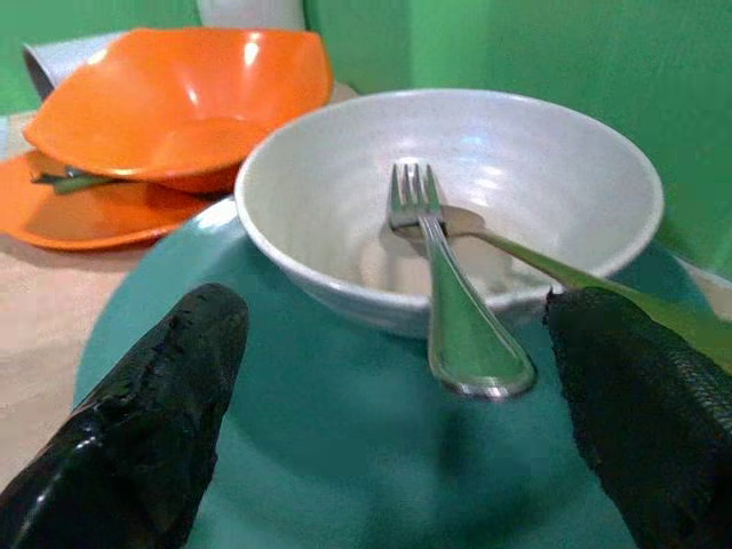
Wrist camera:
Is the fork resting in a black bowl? No, the bowl is white.
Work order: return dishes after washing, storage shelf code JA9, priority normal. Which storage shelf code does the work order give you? Shelf code JA9.
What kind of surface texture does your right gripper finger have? It has a rough, mesh-like texture.
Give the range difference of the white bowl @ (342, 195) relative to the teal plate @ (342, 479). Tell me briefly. Estimated 7.6 cm.
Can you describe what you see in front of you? A white bowl holding a fork and another utensil sits on a teal plate between two dark gripper fingers, with orange dishes behind it and a green backdrop.
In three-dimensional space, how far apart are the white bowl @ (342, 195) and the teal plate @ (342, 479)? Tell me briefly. Just about 12.5 cm.
